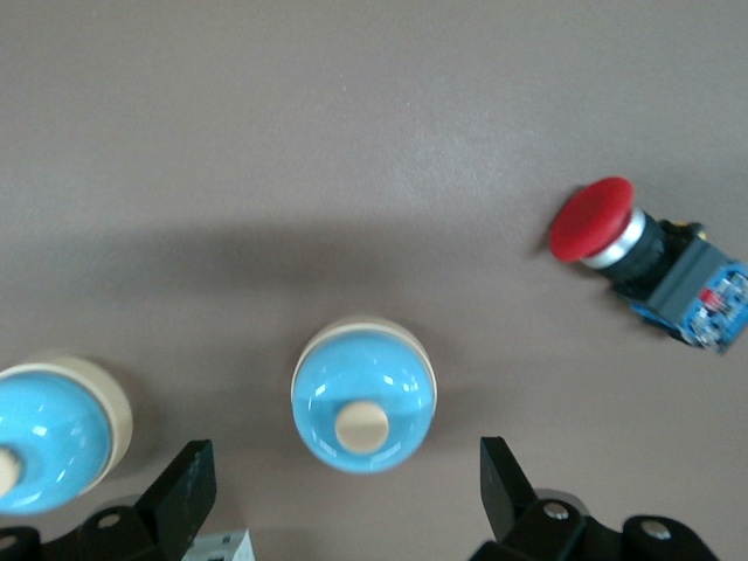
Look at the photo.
Were the photo printed and hung upside down on a wall, which of the red button seen at (593, 219) or the light blue domed bell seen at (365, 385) would be seen nearer the ceiling?
1: the light blue domed bell 2: the red button
1
Would the NumPy slice img[:, img.shape[1] // 2:] include the red button seen at (593, 219)?
1: no 2: yes
2
Suppose a robot labels objects in order along a horizontal pass, and the light blue domed bell gets a later label than the red button seen at (593, 219). Did it start at the right or left?
1: right 2: left
1
If the robot collected items in top-down order as shown in the photo, which of the red button seen at (593, 219) or the light blue domed bell would be collected earlier?
1: the light blue domed bell 2: the red button
2
